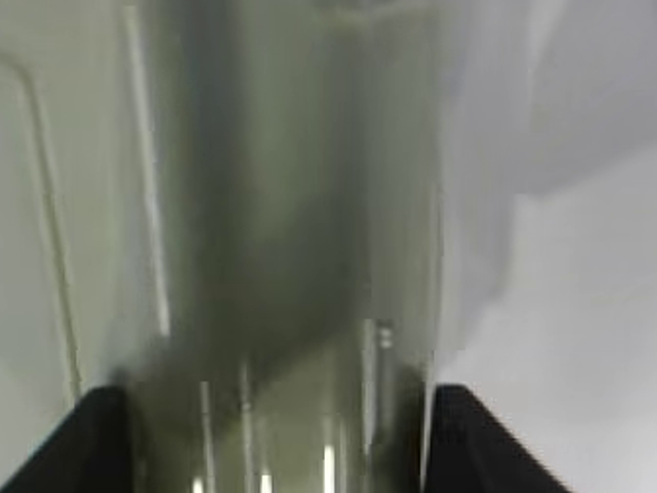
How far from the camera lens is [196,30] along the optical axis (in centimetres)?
9.4

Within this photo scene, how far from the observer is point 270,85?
0.318ft

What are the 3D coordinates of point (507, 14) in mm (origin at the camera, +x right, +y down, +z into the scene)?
(25, -33, 138)

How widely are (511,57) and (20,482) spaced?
89mm

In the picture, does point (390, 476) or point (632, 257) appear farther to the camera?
point (632, 257)

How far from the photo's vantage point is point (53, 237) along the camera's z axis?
0.377 ft

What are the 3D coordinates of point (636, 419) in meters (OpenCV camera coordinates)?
(0.048, 0.027, 0.154)

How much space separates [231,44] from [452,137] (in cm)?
6.1

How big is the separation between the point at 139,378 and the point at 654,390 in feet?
0.275

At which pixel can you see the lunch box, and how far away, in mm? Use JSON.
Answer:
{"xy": [43, 210], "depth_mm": 114}

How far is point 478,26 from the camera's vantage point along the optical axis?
0.461 ft

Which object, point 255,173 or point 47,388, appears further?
point 47,388

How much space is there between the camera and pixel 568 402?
0.520 ft

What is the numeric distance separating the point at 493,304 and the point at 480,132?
2.9 centimetres

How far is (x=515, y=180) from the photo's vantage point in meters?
0.147

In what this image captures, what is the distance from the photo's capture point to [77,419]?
10.5 cm

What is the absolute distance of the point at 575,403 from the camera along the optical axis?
0.158 m
